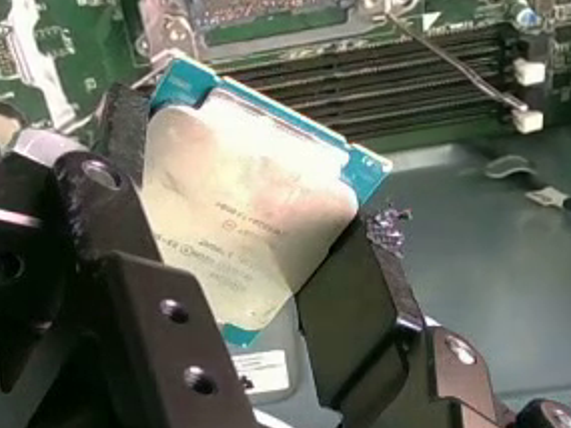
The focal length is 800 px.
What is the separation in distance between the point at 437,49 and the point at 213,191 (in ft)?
0.507

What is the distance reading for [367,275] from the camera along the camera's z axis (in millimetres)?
137

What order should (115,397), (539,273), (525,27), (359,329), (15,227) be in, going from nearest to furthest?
(115,397)
(15,227)
(359,329)
(539,273)
(525,27)

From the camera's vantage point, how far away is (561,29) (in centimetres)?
30.5

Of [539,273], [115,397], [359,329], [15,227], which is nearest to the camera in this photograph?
[115,397]

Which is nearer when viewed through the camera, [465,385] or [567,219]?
[465,385]

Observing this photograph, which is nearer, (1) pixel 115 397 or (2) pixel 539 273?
(1) pixel 115 397

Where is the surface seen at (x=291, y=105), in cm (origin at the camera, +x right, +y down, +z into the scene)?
(0.2, -4.2, 31.1)

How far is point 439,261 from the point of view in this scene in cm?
27.9

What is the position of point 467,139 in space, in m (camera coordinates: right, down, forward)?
(0.071, -0.030, 0.327)

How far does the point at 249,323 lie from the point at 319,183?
0.034 m

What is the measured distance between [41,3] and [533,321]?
0.652 feet

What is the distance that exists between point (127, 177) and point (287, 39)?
19.2cm

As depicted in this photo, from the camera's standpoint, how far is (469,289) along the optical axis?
0.266 meters

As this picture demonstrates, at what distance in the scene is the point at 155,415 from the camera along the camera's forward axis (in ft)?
0.232

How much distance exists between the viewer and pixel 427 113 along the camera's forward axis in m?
0.319

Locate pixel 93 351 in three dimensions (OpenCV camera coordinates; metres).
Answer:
(-0.021, 0.015, 0.084)

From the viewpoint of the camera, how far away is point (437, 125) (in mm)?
322

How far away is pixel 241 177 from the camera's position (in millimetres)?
142

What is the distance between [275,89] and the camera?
307 mm

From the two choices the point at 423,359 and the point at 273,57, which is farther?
the point at 273,57

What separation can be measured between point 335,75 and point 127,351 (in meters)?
0.240

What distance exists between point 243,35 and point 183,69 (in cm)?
16.2
